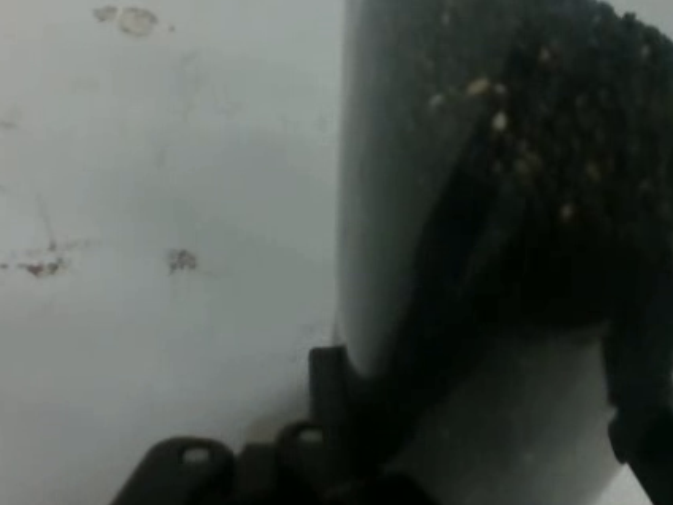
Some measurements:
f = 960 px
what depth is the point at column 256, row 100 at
Approx. 11.3 in
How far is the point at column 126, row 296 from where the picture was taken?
Approx. 9.7 in
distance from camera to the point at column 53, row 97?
Approx. 11.2 in
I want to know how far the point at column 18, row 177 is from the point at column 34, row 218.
Approx. 0.6 in
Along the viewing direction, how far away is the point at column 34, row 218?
Approx. 10.2 in
